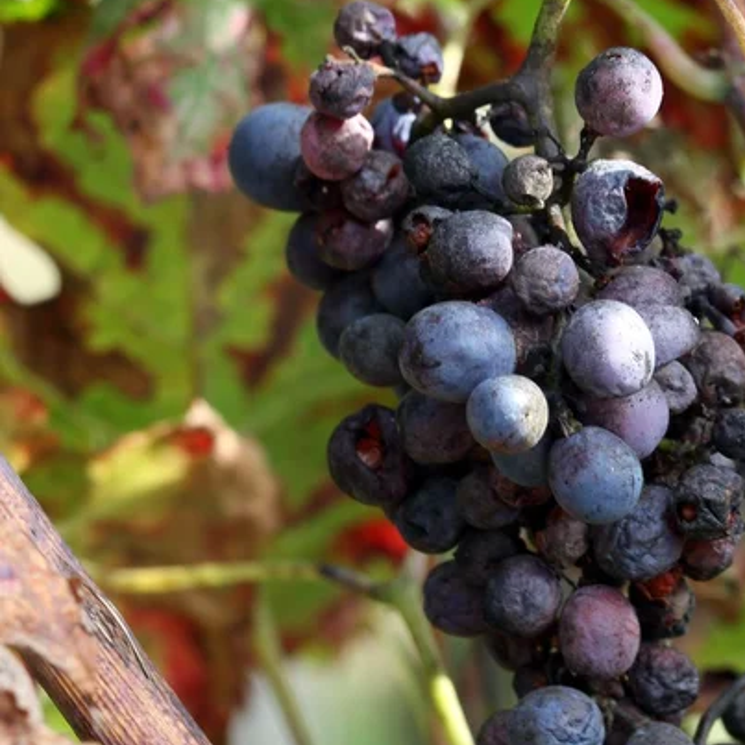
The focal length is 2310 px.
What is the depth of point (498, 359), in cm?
33.2
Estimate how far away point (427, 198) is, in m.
0.357
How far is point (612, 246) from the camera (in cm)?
33.8
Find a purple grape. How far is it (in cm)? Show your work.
Position in the image: (455, 350)
Endpoints: (400, 363), (512, 339)
Apparent span = sqrt((512 - 400)**2 + (363 - 339)**2) = 115 px
Physical span ~ 1.6 cm
Distance from the camera = focal length * physical span / apparent span = 2310 * 1.6 / 115 = 32.1 cm
